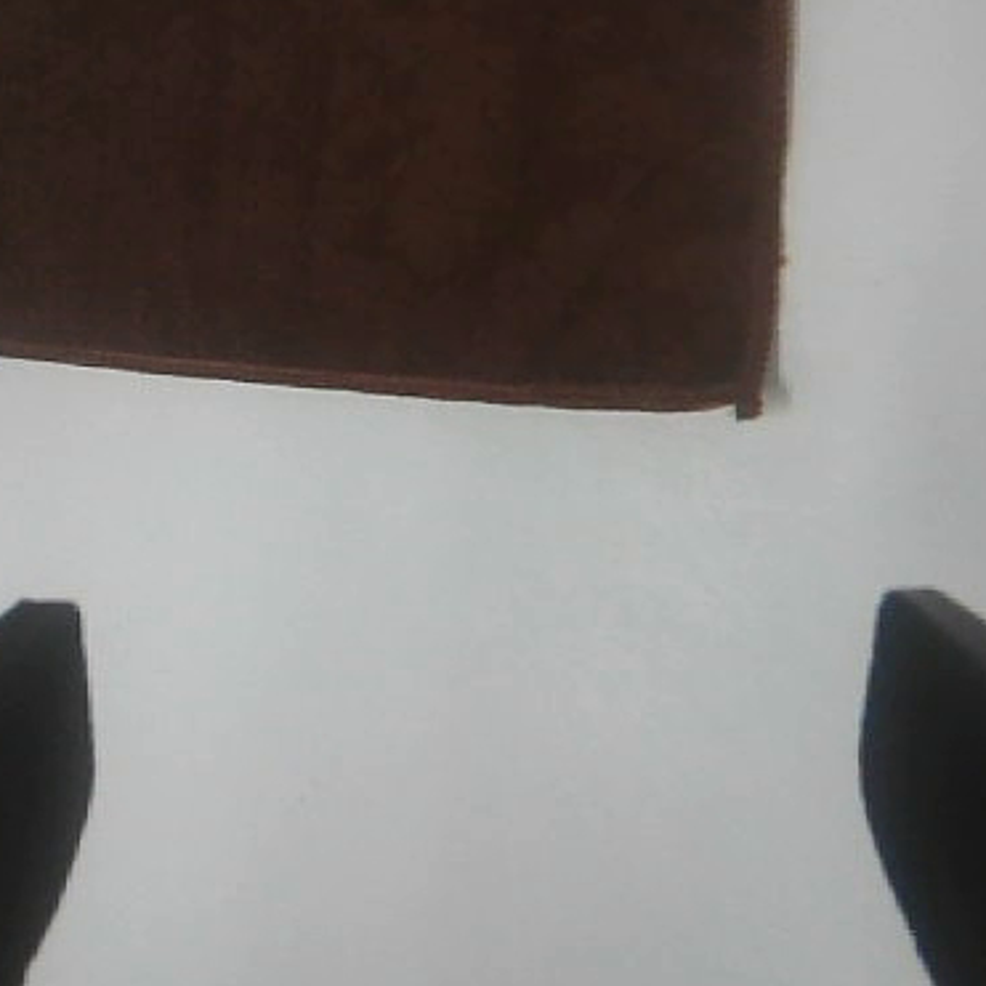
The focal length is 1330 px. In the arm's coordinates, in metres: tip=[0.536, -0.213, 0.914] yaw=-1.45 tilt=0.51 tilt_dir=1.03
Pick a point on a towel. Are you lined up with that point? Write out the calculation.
Towel: at (259, 51)
Spot straight below the gripper: (781, 461)
Error right in the picture ≈ -0.132 m
Error up in the picture ≈ 0.092 m
Picture right, in the arm's axes = (cos(yaw), sin(yaw)) = (cos(-1.45), sin(-1.45)) = (0.121, -0.993)
Picture up, in the arm's axes = (-sin(yaw), cos(yaw)) = (0.993, 0.121)
Move = error right × picture right + error up × picture up = -0.132 × (0.121, -0.993) + 0.092 × (0.993, 0.121) = (0.075, 0.142) m
New position = tip + move = (0.536, -0.213) + (0.075, 0.142) = (0.611, -0.071) m
Distance to move = √(0.075² + 0.142²) = 0.161 m
Lined up (within 0.02 m)? 0.161 ≥ 0.02, so no
